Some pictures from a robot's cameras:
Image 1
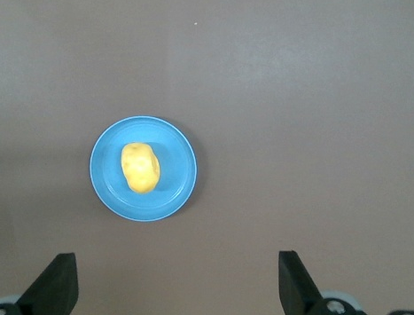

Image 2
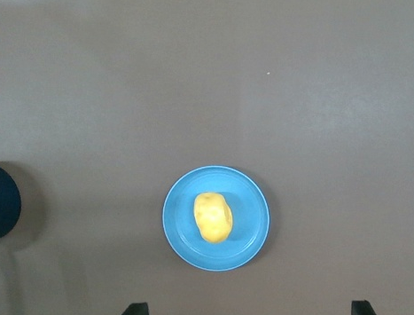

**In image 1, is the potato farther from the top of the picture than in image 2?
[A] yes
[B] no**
B

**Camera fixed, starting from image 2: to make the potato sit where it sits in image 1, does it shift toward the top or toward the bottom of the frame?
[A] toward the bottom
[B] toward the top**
B

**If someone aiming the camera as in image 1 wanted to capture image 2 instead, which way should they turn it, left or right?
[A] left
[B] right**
A

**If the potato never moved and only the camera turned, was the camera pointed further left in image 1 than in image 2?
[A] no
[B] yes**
A

